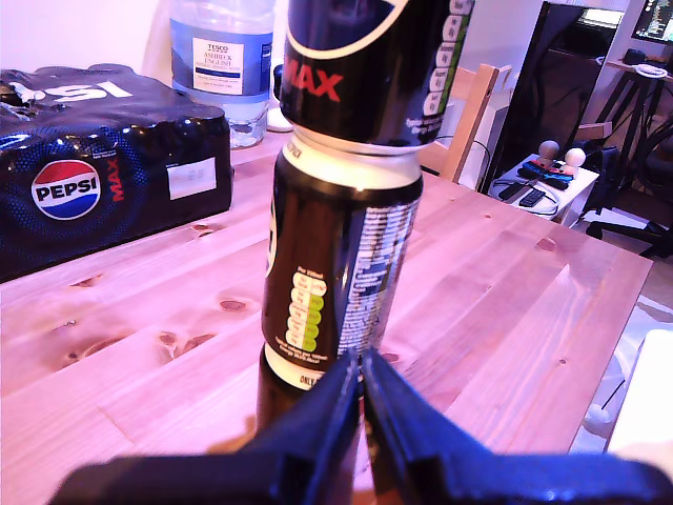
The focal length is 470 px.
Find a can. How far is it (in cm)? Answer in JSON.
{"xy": [370, 67], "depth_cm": 15.3}
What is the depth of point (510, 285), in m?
0.550
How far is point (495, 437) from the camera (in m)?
0.365
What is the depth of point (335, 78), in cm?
15.8
